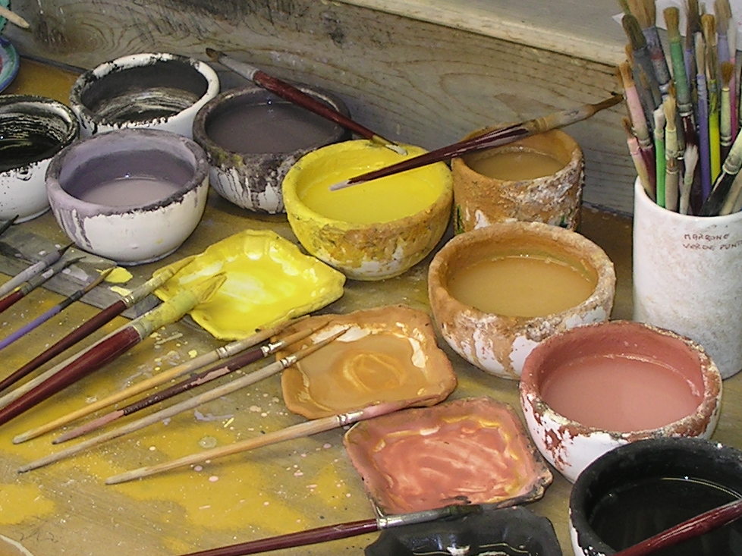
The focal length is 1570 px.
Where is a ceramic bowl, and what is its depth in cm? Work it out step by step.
Location: (615, 391)
Edge pixels: (521, 406), (720, 375)
Span in pixels = sqrt((720 - 521)**2 + (406 - 375)**2) = 201 px
Physical span ~ 11.2 cm
Depth = focal length * physical span / span in pixels = 1570 * 11.2 / 201 = 87.5 cm
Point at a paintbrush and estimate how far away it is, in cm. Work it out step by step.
Location: (184, 403)
Edge pixels: (18, 472), (346, 331)
Span in pixels = sqrt((346 - 18)**2 + (472 - 331)**2) = 357 px
Physical span ~ 20.8 cm
Depth = focal length * physical span / span in pixels = 1570 * 20.8 / 357 = 91.5 cm
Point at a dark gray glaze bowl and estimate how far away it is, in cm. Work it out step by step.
Location: (252, 160)
Edge pixels: (209, 174), (344, 104)
Span in pixels = sqrt((344 - 209)**2 + (174 - 104)**2) = 152 px
Physical span ~ 10.3 cm
Depth = focal length * physical span / span in pixels = 1570 * 10.3 / 152 = 106.4 cm
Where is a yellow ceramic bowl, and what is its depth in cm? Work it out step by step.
Location: (366, 209)
Edge pixels: (284, 197), (448, 220)
Span in pixels = sqrt((448 - 284)**2 + (220 - 197)**2) = 166 px
Physical span ~ 10.7 cm
Depth = focal length * physical span / span in pixels = 1570 * 10.7 / 166 = 101.2 cm
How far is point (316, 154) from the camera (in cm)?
104.0
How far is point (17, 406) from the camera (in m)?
0.92
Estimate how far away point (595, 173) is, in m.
1.05
